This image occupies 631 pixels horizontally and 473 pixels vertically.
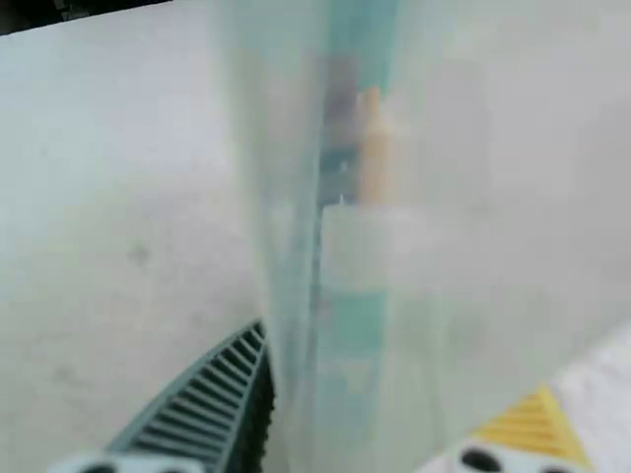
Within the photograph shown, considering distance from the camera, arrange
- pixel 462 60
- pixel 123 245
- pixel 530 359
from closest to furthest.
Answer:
1. pixel 530 359
2. pixel 123 245
3. pixel 462 60

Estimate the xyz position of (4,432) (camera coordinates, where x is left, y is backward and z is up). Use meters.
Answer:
(0.132, -0.187, -0.083)

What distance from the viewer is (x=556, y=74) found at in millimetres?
290

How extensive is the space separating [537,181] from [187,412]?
0.22 m

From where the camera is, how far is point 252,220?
0.768ft

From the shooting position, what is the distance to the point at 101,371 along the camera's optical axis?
201 millimetres

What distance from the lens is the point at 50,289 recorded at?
228mm

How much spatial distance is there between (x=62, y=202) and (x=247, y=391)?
0.22 m

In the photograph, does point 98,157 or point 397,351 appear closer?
point 397,351

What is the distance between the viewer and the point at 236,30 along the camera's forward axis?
13.51 inches

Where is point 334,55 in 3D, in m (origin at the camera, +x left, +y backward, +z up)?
(-0.013, -0.311, 0.126)

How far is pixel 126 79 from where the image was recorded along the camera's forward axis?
1.080 feet

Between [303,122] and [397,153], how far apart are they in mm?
61

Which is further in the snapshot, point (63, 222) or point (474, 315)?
point (63, 222)

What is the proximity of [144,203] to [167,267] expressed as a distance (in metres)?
0.05

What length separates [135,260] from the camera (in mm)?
236

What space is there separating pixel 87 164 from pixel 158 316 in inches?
4.93

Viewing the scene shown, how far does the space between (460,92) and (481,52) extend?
4.9 cm

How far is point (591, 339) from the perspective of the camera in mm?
188

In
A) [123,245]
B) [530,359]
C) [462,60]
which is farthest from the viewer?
[462,60]

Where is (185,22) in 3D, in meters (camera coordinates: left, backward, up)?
(0.107, -0.370, 0.178)

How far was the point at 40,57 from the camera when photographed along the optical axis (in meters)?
0.35

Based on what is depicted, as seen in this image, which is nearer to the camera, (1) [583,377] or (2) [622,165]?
(1) [583,377]
